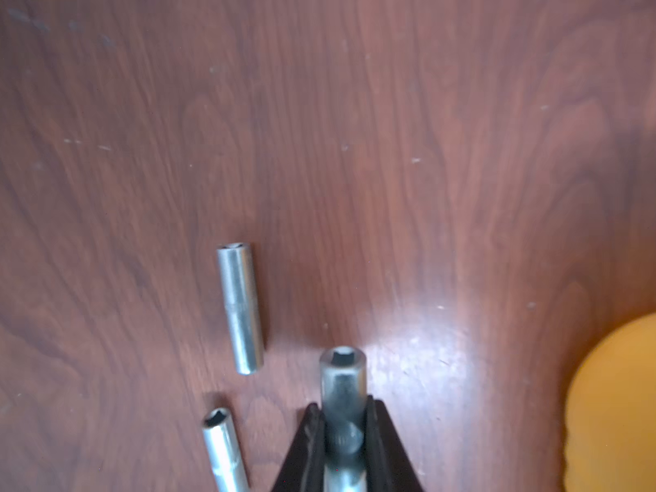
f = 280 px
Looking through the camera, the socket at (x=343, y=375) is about 8 centimeters away.
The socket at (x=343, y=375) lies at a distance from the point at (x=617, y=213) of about 12 centimeters.
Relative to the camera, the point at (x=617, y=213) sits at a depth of 10 centimeters.
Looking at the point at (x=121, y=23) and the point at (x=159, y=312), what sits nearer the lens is the point at (x=121, y=23).
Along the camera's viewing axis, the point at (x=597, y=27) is 9 centimeters out.
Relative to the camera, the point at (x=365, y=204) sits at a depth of 11 centimeters.
